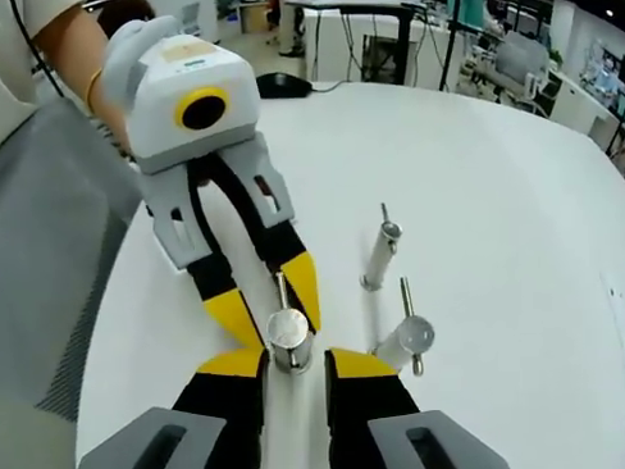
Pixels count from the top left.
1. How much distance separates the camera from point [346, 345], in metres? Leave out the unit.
0.173
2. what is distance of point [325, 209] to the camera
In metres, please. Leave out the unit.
0.250
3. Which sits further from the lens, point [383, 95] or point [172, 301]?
point [383, 95]
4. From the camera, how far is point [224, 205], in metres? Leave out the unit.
0.251
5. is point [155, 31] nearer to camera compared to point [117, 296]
yes
